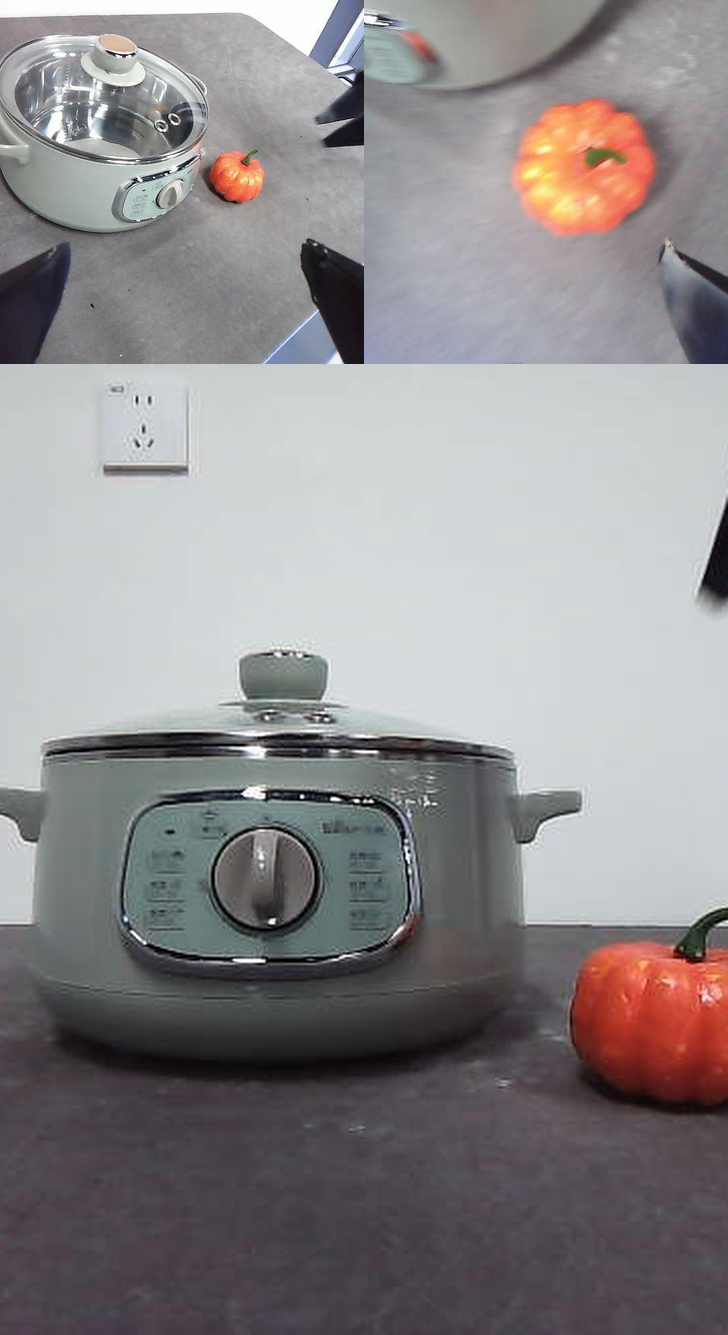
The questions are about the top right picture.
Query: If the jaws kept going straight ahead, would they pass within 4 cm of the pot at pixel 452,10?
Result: No
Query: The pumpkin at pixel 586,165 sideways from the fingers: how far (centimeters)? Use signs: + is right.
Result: 4.4
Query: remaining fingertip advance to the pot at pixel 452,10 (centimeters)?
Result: 12.4
